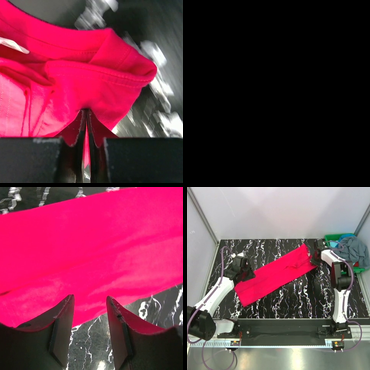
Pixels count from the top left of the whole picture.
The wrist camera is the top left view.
Q: How far would I have to move to get from point (x=51, y=30) to the magenta t-shirt at (x=90, y=84) in a straight line, in centimeters? Roughly is fine. Digits only.
A: 6
Q: Is the magenta t-shirt at (x=90, y=84) less than 26 cm away from where the picture was taken?
A: yes
Q: Depth reading at point (x=107, y=59), in centimeters? Roughly is fine. Digits only.
A: 12
Q: Judging from the image, how far is point (x=107, y=59) from point (x=165, y=50), in centimeters? Roughly is fine. Digits only.
A: 4
Q: Quick sanity check: point (x=165, y=50) more than 24 cm out from the camera?
A: no
Q: For this image, determine the depth of point (x=61, y=88). [centimeters] Roughly is fine. Digits only.
A: 14
Q: What's the distance to point (x=5, y=44) from the camera position, in centimeters? Roughly is fine. Digits only.
A: 13
